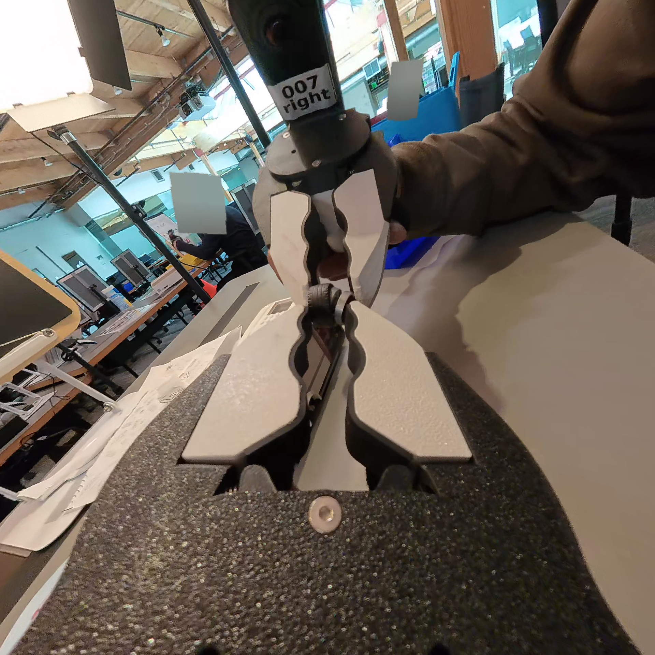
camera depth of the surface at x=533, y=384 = 19.1 cm
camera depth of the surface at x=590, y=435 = 15.5 cm
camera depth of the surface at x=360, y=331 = 10.5 cm
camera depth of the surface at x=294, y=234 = 16.5 cm
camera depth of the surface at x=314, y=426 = 25.2 cm
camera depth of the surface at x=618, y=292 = 21.5 cm
